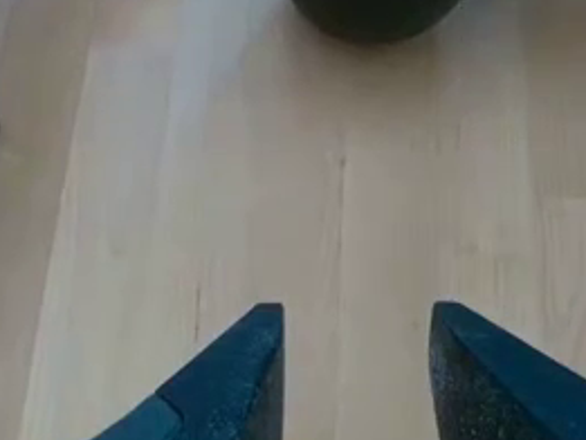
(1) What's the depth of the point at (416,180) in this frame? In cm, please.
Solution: I'd say 36.3cm.
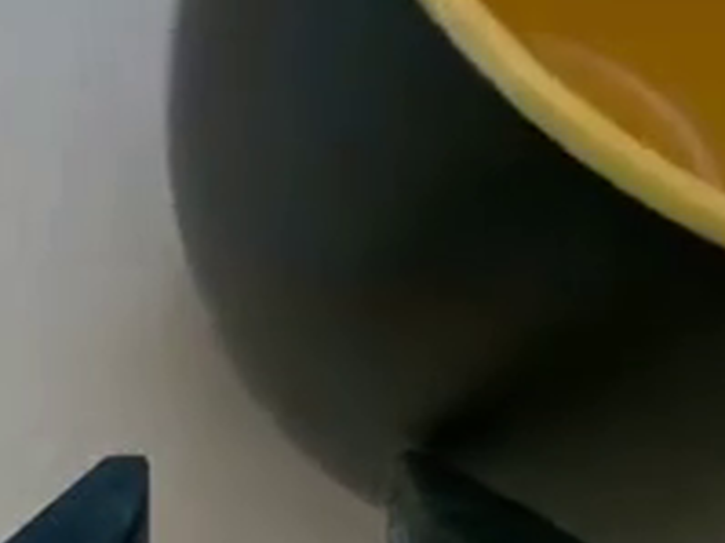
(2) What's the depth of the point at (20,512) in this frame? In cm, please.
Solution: I'd say 16.1cm.
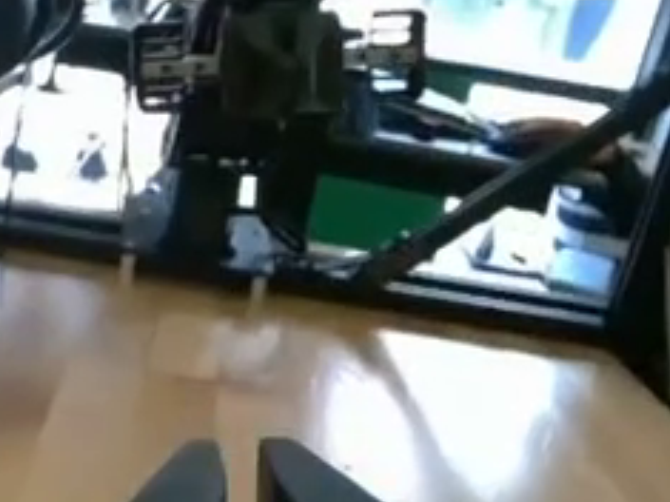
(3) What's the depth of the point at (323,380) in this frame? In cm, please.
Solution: I'd say 61.5cm.
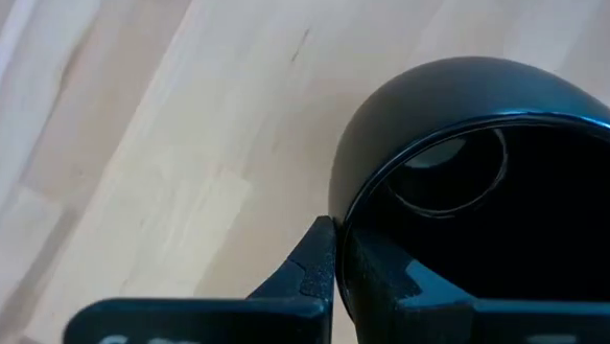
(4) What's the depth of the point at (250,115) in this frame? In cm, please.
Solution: I'd say 22.4cm.
